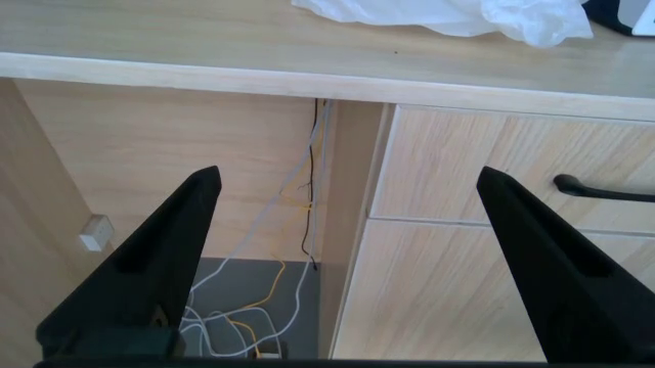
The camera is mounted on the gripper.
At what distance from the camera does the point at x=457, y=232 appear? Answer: 34.3 cm, roughly.
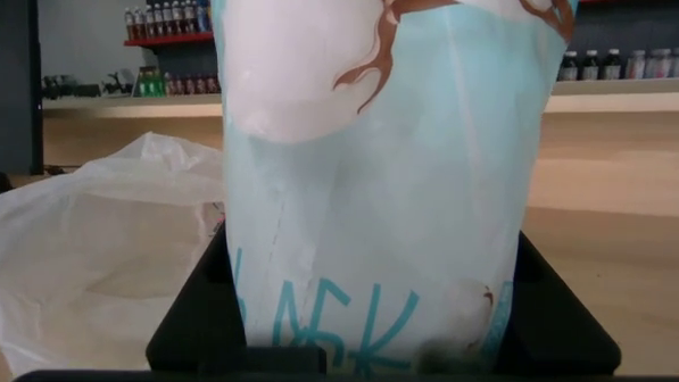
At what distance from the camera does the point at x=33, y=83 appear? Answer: 50.1 cm, roughly.
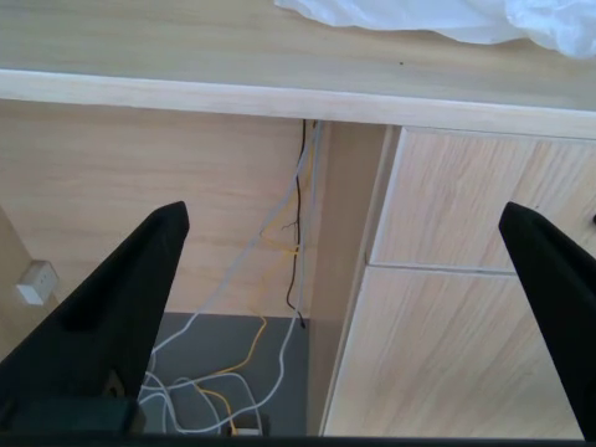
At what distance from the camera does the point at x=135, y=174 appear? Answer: 87.5 cm, roughly.
